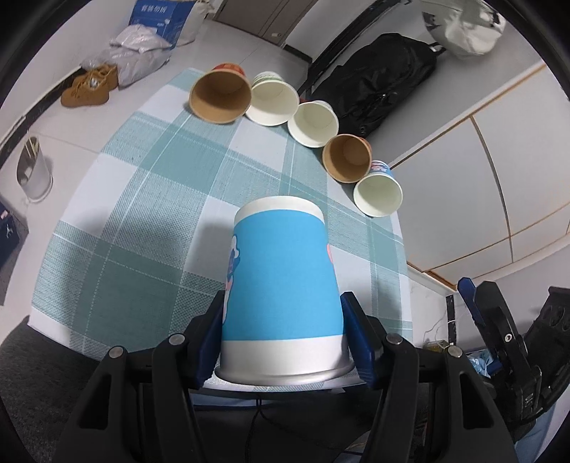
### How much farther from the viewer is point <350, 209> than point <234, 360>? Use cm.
22.2 cm.

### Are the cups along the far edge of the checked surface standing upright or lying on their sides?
lying on their sides

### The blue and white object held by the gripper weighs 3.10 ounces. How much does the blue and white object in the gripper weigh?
The blue and white object weighs 3.10 ounces.

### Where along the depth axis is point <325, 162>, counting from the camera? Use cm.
30.0 cm.

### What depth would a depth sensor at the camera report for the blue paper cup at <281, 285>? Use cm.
8.4 cm.

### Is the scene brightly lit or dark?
brightly lit

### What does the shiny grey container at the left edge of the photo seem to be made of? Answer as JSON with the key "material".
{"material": "metal"}

